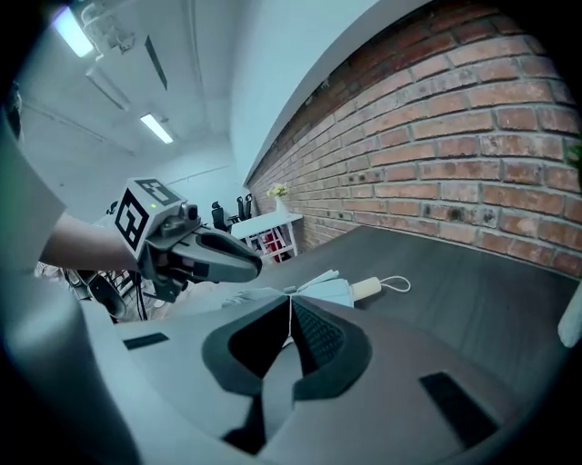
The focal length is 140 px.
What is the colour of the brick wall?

The brick wall is reddish-brown.

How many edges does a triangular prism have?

Nine edges

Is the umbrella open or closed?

The umbrella is closed.

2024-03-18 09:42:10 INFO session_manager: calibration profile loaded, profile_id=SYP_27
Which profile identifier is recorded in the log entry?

The recorded profile identifier is SYP_27.

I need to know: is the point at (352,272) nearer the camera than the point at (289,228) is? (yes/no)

yes

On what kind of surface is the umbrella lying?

The umbrella is lying on a dark grey tabletop.

